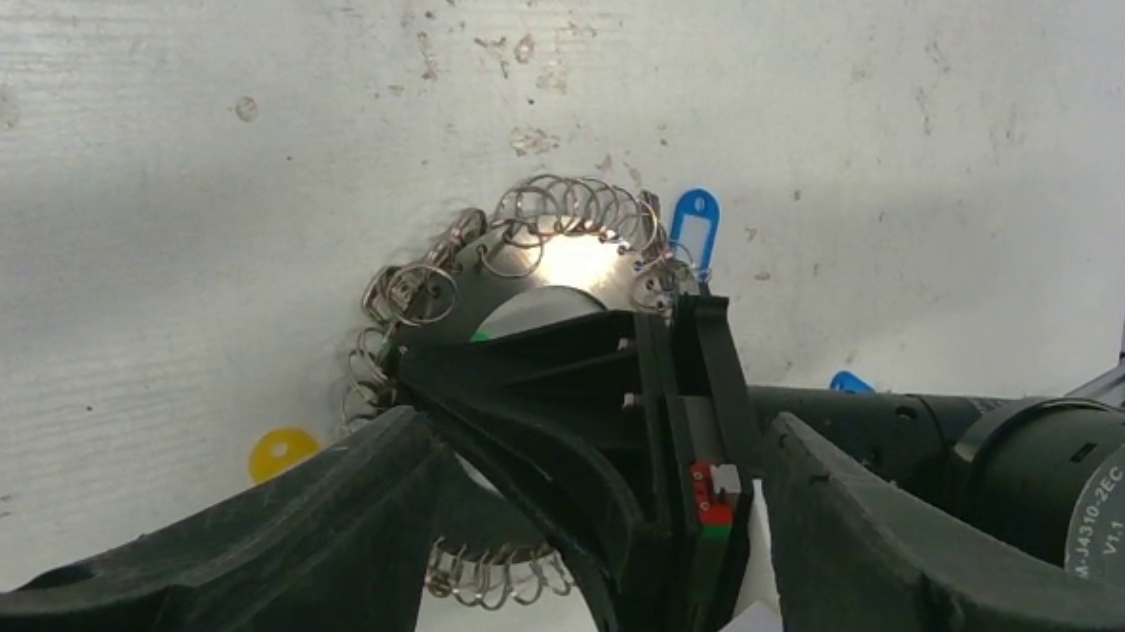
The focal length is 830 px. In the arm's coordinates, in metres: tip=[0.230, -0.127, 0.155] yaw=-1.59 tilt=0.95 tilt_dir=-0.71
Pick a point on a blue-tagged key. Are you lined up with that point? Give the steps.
Blue-tagged key: at (691, 231)
Spot straight below the gripper: (299, 311)
Error right in the image ~ 0.174 m
Error up in the image ~ 0.016 m
Image right, in the arm's axes = (cos(yaw), sin(yaw)) = (cos(-1.59), sin(-1.59)) = (-0.019, -1.000)
Image up, in the arm's axes = (-sin(yaw), cos(yaw)) = (1.000, -0.019)
Move = error right * image right + error up * image up = 0.174 * (-0.019, -1.000) + 0.016 * (1.000, -0.019) = (0.013, -0.174) m
Goal = tip + move = (0.230, -0.127) + (0.013, -0.174) = (0.243, -0.301) m
Distance to move = sqrt(0.013**2 + (-0.174)**2) = 0.174 m
Lined up (within 0.02 m)? 0.174 >= 0.02, so no
